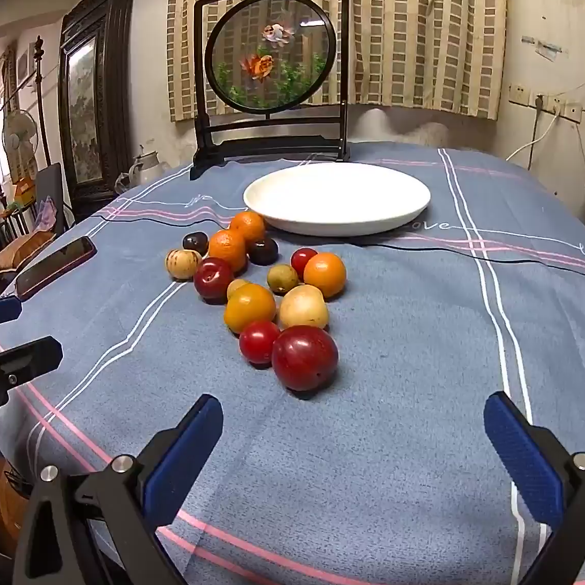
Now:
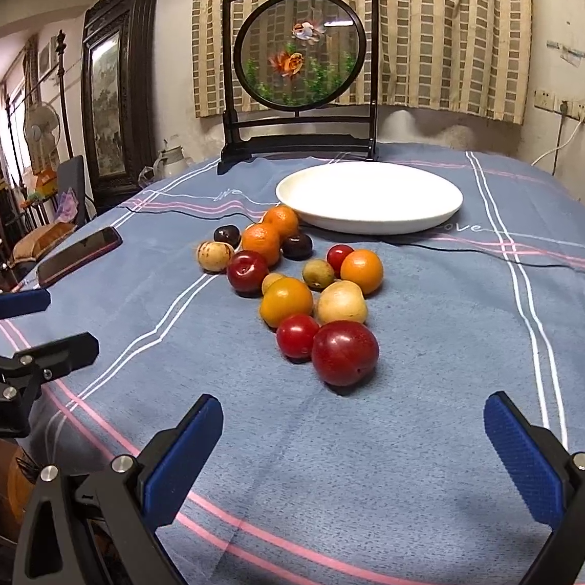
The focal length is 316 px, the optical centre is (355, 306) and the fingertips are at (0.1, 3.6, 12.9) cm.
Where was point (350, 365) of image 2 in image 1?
[309, 370]
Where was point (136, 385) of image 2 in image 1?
[109, 395]
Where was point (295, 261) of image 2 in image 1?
[261, 266]
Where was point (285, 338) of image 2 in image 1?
[248, 344]
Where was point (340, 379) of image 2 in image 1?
[300, 384]
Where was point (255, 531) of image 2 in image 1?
[220, 534]
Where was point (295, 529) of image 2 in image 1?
[257, 532]
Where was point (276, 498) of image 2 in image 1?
[239, 502]
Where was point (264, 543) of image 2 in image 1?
[229, 546]
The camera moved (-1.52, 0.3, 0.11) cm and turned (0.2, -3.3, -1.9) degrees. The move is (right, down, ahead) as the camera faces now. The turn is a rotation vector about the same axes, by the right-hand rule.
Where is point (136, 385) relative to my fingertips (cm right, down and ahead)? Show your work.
In image 1: (109, 395)
Lens distortion: too large to triangulate
Depth ≈ 17.9 cm
Right of the camera ≈ -15.5 cm
Down from the camera ≈ 5.6 cm
Offset = (right, down, depth) - fingertips = (-15.5, 5.6, 17.9) - (0.1, 3.6, 12.9) = (-15.6, 2.0, 5.0) cm
Is that point where the fingertips would close? no
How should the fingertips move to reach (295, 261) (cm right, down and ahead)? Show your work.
In image 1: (261, 266)
Lens distortion: too large to triangulate
Depth ≈ 32.0 cm
Right of the camera = (x - centre x) * depth / focal length = (295 - 355) * 32.0 / 316 = -6.1 cm
Down from the camera = (y - centre y) * depth / focal length = (261 - 306) * 32.0 / 316 = -4.6 cm
Offset = (right, down, depth) - fingertips = (-6.1, -4.6, 32.0) - (0.1, 3.6, 12.9) = (-6.2, -8.2, 19.1) cm
Is that point where the fingertips would close? no
